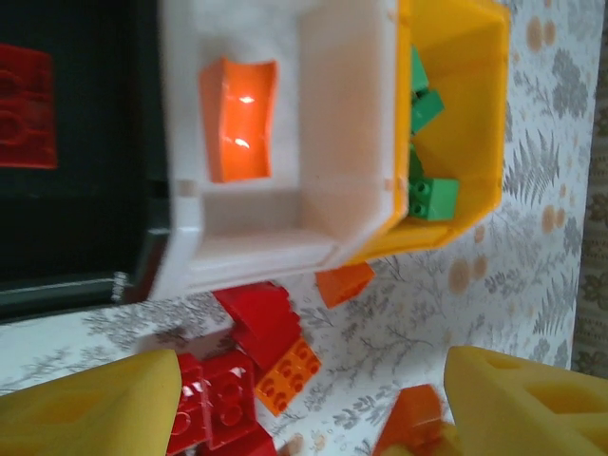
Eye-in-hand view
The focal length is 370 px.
Q: Need to know if the black bin located at 85,237 is further from the camera than the red brick located at 24,104. Reply YES or NO.
A: YES
Q: What distance is the orange brick located at 237,120 from the camera at?
A: around 8.1 inches
Q: Am I right that the yellow-orange bin located at 465,104 is closer to the camera than pixel 465,245, or not? Reply YES or NO.
A: YES
Q: If you measured straight from the orange brick located at 237,120 to the red brick located at 24,104 with a ruler, what would you get?
A: around 3.8 inches
Q: Camera distance of the white bin located at 343,114?
A: around 8.7 inches
